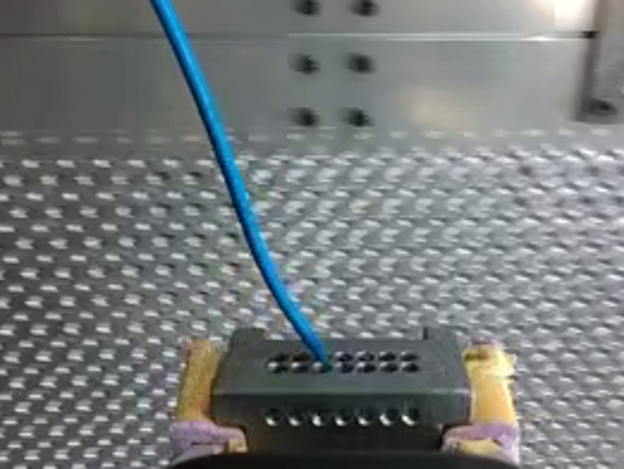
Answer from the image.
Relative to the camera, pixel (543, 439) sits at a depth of 20.3 inches.
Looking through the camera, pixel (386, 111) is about 16.4 inches away.
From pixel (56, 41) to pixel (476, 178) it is 9.8 inches.
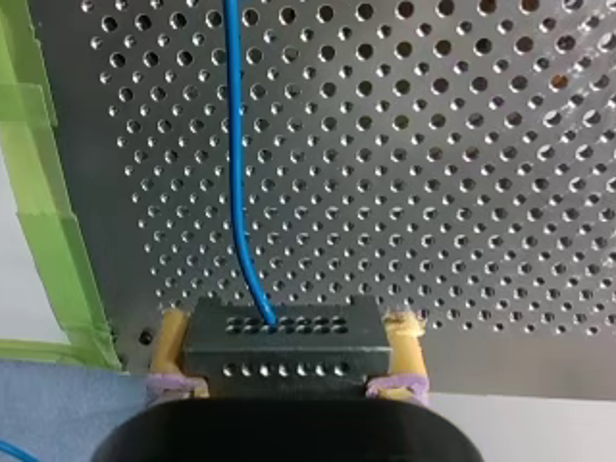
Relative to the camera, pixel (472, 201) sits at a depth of 13.9 inches.
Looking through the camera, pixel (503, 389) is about 17.1 inches away.
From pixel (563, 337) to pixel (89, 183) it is 13.2 inches.
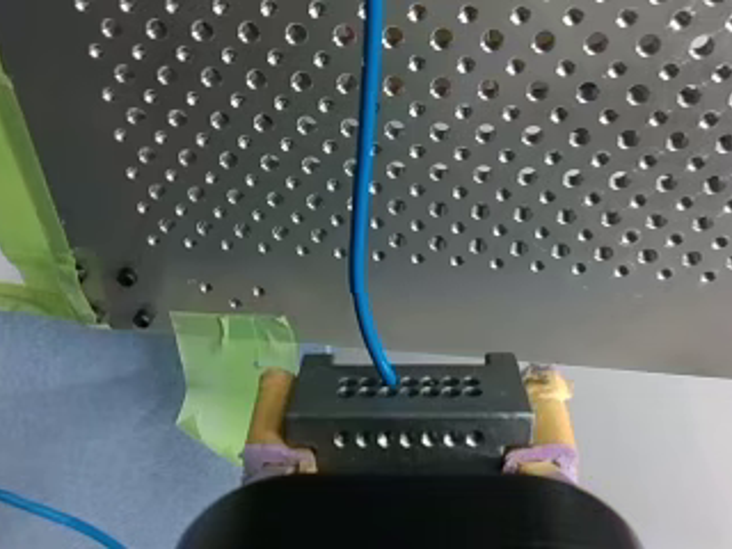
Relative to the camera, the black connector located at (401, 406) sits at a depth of 4.3 inches.
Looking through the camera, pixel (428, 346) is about 15.1 inches away.
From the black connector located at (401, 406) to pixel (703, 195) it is 9.6 inches.
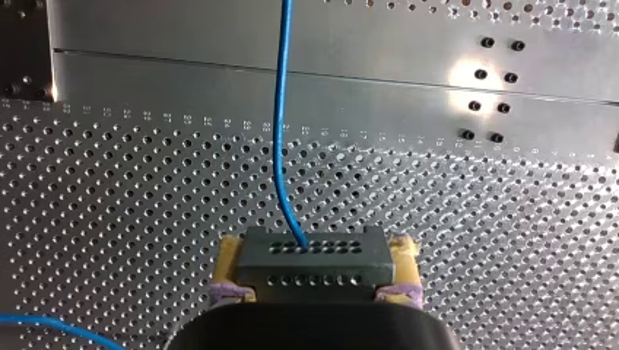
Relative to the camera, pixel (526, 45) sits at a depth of 16.8 inches.
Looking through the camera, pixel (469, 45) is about 16.7 inches away.
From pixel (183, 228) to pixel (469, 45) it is 13.7 inches.
